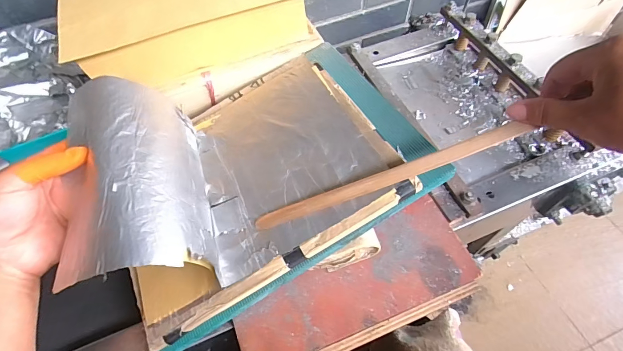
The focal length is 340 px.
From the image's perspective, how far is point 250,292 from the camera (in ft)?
0.970

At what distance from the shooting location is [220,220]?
1.071 feet

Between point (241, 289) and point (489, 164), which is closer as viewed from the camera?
point (241, 289)

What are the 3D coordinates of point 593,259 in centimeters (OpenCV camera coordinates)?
(73.7, 21.9, 89.1)

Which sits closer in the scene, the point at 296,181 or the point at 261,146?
the point at 296,181

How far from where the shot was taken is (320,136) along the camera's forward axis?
347 millimetres

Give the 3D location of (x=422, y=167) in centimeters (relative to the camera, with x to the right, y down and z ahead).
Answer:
(9.4, -0.7, 28.8)

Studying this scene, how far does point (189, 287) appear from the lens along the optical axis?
30.2cm

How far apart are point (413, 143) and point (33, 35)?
574mm

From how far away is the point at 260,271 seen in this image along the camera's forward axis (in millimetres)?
297

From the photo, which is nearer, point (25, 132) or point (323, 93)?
point (323, 93)

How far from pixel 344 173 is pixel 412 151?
0.071 meters

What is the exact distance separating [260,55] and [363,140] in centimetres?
18.5

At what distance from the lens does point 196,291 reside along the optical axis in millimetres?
300

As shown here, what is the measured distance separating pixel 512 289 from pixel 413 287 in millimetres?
716

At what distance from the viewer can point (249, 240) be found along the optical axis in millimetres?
309

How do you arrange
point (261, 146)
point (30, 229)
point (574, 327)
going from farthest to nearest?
point (574, 327) → point (261, 146) → point (30, 229)

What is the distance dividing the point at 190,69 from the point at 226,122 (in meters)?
0.084

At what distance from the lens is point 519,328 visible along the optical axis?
2.714ft

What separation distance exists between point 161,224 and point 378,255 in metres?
0.204

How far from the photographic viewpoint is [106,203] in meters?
0.256

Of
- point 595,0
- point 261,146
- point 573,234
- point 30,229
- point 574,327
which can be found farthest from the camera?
point 573,234

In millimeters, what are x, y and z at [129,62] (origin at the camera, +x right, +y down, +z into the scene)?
(-201, -124, 375)
